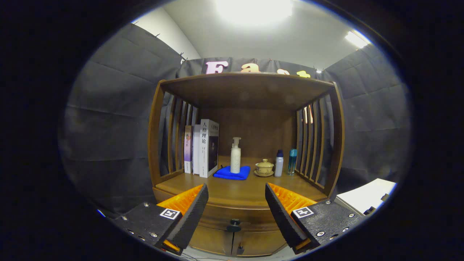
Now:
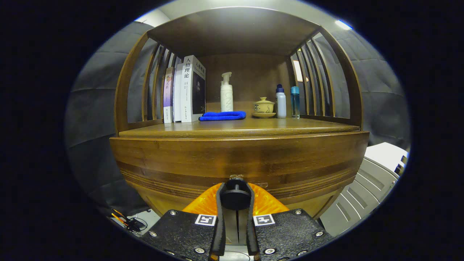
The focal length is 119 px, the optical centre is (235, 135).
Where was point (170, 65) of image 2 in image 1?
[188, 119]
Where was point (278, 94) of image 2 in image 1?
[278, 159]
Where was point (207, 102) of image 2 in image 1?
[219, 155]
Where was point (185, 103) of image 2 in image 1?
[203, 164]
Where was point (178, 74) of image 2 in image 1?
[196, 135]
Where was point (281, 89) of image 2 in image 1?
[280, 154]
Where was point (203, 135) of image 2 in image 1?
[218, 202]
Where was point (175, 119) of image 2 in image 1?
[194, 172]
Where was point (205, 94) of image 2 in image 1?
[218, 149]
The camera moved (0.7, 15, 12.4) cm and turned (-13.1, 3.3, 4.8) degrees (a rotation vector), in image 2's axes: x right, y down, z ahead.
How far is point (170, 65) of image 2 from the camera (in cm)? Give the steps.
In image 1: (188, 119)
Lens distortion: too large to triangulate
Depth by eye ≈ 34.3 cm
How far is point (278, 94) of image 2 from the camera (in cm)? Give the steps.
In image 1: (278, 159)
Lens distortion: too large to triangulate
Depth by eye ≈ 37.6 cm
